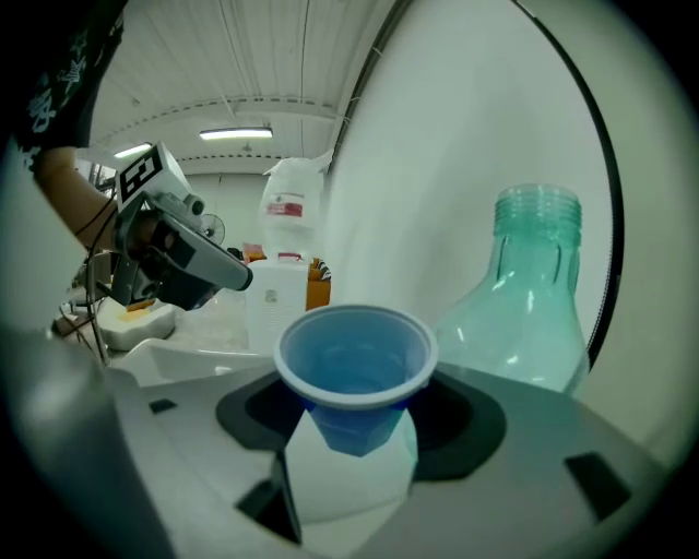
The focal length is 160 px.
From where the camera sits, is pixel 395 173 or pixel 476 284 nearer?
pixel 476 284

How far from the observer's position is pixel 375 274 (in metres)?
0.650

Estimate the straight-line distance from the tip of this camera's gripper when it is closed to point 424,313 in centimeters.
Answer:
30.1

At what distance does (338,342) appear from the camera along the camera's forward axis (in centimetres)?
10.1

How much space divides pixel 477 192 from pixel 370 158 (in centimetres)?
78.3

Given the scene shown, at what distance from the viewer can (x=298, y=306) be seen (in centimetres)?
71.8

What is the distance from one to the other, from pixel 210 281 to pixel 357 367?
139 mm

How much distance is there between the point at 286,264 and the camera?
70.9 cm

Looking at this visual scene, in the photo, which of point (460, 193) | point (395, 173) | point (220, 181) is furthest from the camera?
point (220, 181)

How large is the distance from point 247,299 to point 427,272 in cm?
72.1

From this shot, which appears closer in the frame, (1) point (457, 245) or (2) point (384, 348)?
(2) point (384, 348)

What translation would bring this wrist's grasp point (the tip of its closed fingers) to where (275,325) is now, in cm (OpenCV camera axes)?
(-35.5, 17.7, 60.3)

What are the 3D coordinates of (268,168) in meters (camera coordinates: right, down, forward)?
(-2.064, -2.614, 3.306)

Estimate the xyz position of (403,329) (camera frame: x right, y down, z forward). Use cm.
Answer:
(2.7, 2.9, 8.6)

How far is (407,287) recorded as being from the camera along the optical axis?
429mm

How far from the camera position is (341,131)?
6.694 feet

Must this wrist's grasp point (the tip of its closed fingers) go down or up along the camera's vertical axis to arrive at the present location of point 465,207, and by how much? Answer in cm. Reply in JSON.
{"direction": "up", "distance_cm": 17.9}

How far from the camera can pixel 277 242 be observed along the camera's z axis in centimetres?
69.5

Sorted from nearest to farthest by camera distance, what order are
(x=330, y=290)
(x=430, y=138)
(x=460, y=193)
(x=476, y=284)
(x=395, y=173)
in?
(x=476, y=284), (x=460, y=193), (x=430, y=138), (x=395, y=173), (x=330, y=290)

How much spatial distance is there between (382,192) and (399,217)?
0.213 meters

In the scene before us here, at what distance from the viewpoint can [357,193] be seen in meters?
1.027

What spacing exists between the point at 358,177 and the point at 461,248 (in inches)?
39.58

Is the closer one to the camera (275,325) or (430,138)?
(430,138)

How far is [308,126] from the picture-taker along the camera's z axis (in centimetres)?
212.2

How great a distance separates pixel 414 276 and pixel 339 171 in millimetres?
2268

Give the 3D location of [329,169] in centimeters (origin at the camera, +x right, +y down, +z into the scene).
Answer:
(-58.0, -256.4, 352.6)

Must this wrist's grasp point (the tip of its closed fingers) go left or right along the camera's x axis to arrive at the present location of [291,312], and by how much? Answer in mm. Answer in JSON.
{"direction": "left", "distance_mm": 277}
